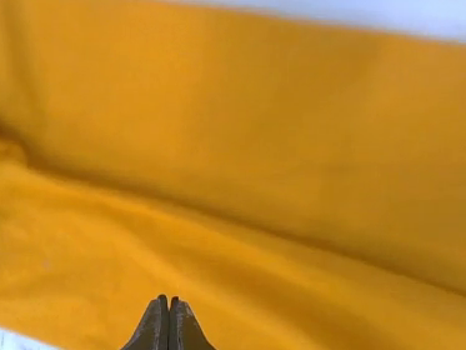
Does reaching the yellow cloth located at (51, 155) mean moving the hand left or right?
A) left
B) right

A) left

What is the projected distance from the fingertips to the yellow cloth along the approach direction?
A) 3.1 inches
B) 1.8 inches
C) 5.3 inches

C) 5.3 inches

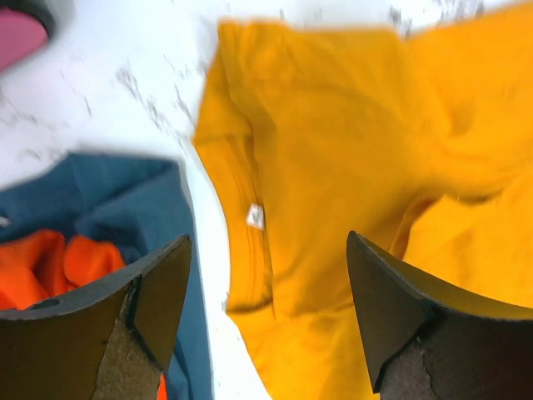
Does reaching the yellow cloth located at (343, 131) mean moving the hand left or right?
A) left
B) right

B) right

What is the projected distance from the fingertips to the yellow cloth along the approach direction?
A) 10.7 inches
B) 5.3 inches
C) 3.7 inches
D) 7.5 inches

C) 3.7 inches

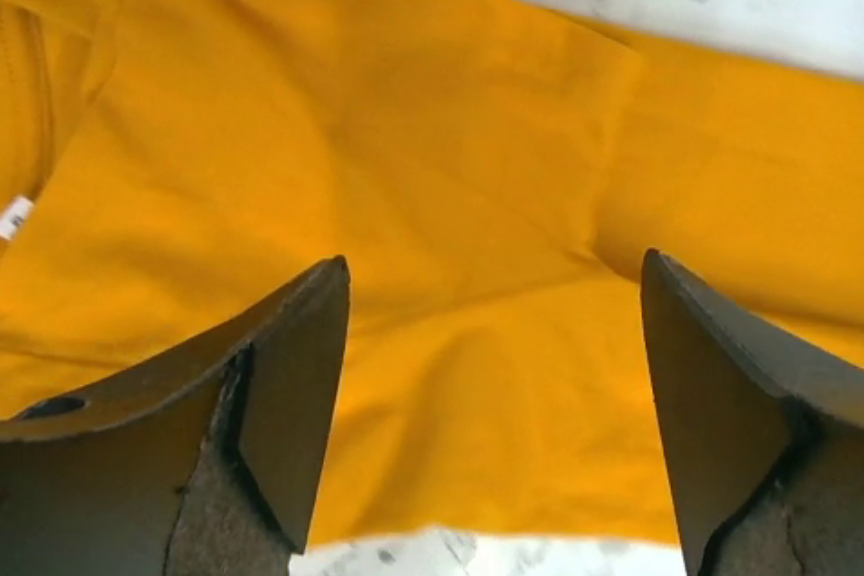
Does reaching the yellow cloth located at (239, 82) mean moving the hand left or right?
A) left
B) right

A) left

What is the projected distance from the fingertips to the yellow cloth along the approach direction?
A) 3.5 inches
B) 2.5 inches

A) 3.5 inches

